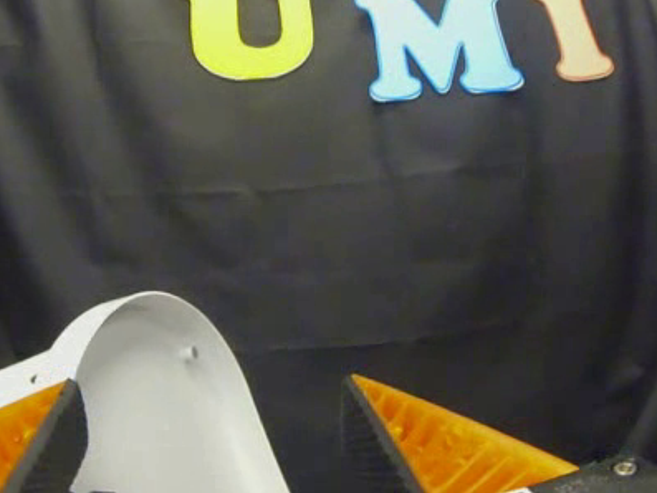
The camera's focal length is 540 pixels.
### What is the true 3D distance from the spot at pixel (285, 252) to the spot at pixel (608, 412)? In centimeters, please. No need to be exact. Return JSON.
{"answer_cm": 89}

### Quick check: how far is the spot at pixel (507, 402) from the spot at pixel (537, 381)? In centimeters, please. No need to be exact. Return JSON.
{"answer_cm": 8}

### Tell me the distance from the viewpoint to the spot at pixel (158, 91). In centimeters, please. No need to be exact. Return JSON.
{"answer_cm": 95}

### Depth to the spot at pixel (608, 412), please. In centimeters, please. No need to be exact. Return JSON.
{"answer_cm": 112}

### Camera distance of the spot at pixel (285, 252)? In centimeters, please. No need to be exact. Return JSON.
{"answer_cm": 101}

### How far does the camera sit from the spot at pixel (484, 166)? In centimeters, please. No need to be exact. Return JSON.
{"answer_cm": 102}

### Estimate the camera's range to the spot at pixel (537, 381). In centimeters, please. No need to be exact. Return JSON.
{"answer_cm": 108}

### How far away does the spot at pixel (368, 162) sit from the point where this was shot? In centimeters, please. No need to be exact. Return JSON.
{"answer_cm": 100}

